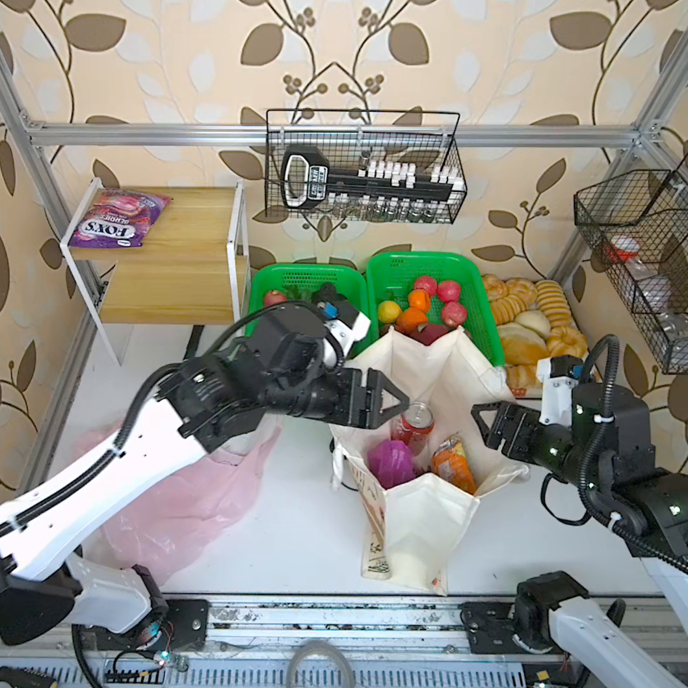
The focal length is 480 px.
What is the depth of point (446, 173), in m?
0.828
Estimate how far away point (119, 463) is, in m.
0.423
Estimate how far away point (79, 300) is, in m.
0.903
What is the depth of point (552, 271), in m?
1.208
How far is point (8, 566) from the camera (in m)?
0.386
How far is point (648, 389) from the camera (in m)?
0.935
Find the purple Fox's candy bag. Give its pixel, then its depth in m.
(117, 218), 0.851 m
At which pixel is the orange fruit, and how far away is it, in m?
(419, 299), 1.138 m
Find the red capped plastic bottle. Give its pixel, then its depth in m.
(623, 248), 0.818 m
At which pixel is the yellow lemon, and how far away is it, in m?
(389, 311), 1.125 m
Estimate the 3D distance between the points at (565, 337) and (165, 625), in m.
0.976
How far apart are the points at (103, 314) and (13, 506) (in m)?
0.605
